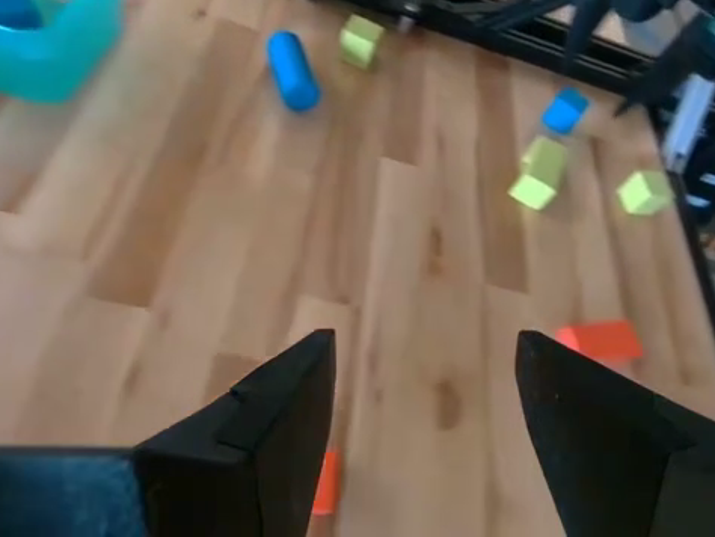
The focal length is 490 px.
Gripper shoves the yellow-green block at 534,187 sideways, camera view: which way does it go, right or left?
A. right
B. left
A. right
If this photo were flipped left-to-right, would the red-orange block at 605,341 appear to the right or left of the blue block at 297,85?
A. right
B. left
B. left
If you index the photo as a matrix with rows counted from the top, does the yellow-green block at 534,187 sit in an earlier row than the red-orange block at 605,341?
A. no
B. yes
B. yes
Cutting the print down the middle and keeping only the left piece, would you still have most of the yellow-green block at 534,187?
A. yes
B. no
B. no
